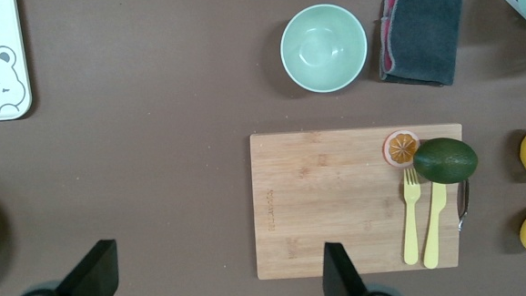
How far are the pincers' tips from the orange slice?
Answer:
450 mm.
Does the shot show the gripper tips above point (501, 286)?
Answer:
Yes.
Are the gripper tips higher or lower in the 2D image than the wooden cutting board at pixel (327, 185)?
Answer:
Lower.
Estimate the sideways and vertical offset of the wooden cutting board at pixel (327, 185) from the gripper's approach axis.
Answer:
Right by 140 mm, down by 82 mm.
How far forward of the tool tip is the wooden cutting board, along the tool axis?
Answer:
378 mm.
